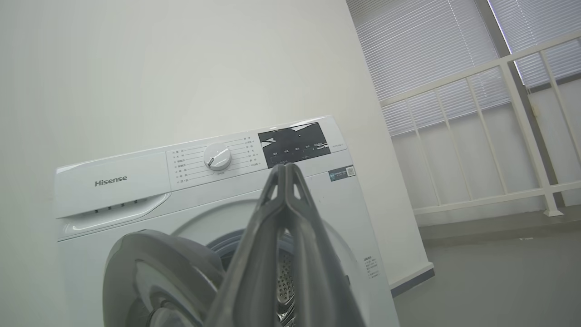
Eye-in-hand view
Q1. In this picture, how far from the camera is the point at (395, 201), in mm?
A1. 1206 millimeters

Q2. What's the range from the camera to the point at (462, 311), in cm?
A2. 88.6 centimeters

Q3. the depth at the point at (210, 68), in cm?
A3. 106.4 centimeters

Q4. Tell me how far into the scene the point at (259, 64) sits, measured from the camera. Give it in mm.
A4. 1132 millimeters

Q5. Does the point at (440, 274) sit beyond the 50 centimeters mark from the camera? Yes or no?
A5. Yes

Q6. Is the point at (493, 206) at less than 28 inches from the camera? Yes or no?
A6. No

